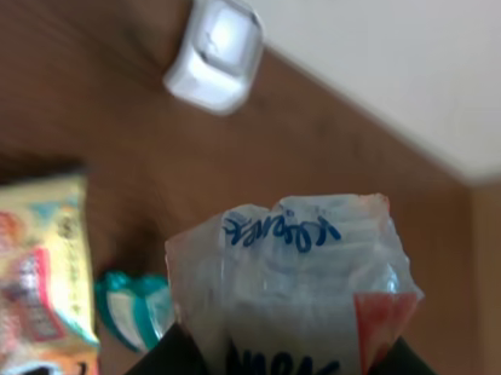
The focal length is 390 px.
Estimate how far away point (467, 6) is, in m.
0.501
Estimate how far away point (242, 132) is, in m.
0.560
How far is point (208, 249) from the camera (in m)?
0.075
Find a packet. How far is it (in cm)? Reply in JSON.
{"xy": [297, 293], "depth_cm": 6.4}
